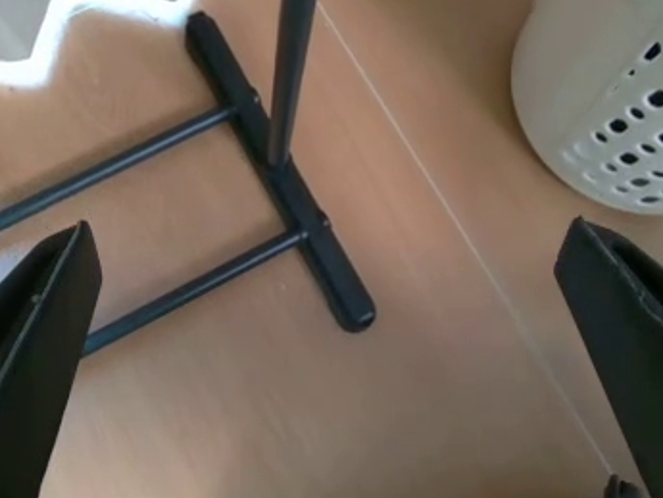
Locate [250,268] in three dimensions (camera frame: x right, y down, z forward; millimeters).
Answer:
(-87, 21, 672)

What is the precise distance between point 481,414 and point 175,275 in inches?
14.26

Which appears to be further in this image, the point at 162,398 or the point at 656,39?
the point at 162,398

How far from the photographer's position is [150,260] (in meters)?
0.670

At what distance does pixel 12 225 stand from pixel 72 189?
0.253 ft

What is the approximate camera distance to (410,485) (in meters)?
0.655

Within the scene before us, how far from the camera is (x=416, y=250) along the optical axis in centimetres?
71.4

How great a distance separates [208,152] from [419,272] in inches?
10.75

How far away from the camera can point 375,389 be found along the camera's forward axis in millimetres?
672

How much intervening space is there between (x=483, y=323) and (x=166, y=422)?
1.178ft

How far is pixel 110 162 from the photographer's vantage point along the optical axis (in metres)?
0.673

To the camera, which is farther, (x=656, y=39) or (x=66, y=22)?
(x=66, y=22)

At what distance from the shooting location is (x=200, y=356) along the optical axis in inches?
25.76

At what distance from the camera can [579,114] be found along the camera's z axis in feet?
2.058

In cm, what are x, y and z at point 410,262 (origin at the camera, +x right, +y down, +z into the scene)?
(8.7, 1.5, 71.0)

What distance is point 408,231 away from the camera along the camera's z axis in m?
0.718

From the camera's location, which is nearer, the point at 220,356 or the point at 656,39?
the point at 656,39

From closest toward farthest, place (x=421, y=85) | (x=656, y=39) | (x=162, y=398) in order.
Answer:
(x=656, y=39), (x=162, y=398), (x=421, y=85)

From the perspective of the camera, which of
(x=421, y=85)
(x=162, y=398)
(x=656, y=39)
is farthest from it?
(x=421, y=85)

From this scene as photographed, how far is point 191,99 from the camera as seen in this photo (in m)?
0.718

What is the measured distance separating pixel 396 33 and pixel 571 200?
28.8 cm

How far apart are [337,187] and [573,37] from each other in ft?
0.912

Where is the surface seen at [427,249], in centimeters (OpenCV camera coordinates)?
(10.7, 0.0, 71.7)
